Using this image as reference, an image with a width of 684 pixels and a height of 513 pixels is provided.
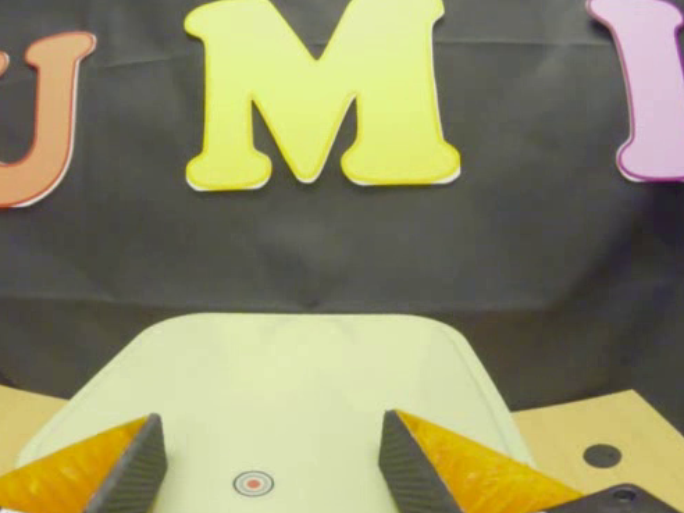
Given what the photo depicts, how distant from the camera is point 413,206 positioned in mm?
543

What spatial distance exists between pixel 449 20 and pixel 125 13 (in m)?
0.451

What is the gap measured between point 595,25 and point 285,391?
1.979 feet

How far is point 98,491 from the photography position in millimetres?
86

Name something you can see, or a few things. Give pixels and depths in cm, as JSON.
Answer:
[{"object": "pale lid", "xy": [275, 376], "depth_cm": 21.5}]

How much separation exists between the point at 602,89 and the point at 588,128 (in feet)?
0.212

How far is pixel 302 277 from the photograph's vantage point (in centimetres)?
57.4

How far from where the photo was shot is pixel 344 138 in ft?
1.746

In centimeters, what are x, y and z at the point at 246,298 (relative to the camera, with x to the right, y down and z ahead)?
(-12.6, 6.4, 58.6)

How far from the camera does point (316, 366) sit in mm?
228

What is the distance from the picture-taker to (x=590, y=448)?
48.1 centimetres

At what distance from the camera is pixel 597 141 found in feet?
1.581

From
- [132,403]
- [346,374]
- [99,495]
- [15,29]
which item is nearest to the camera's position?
[99,495]

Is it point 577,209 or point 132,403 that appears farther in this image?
point 577,209

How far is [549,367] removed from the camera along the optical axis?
1.892 feet

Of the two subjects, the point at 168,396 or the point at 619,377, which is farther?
the point at 619,377

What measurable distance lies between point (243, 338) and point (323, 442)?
0.360ft

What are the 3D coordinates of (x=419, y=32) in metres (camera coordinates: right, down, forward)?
(0.107, -0.317, 0.493)
